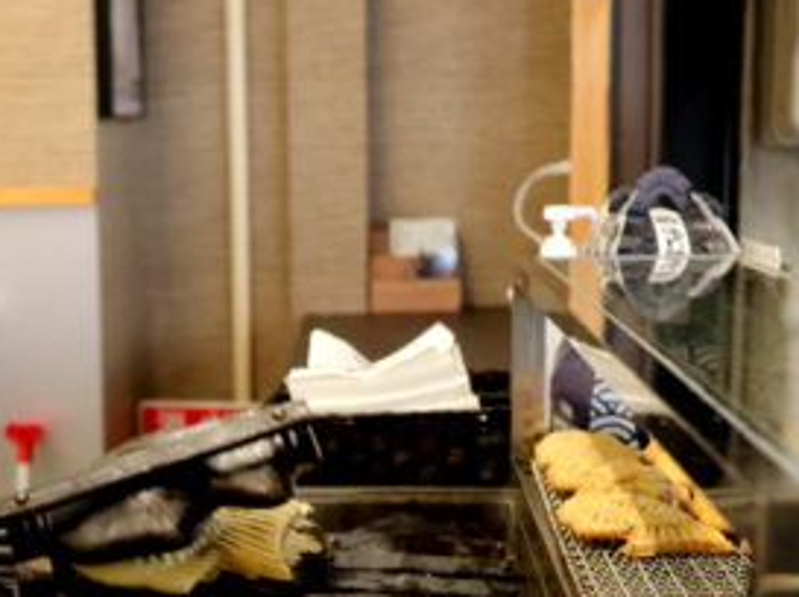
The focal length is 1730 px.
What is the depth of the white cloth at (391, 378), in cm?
143.9
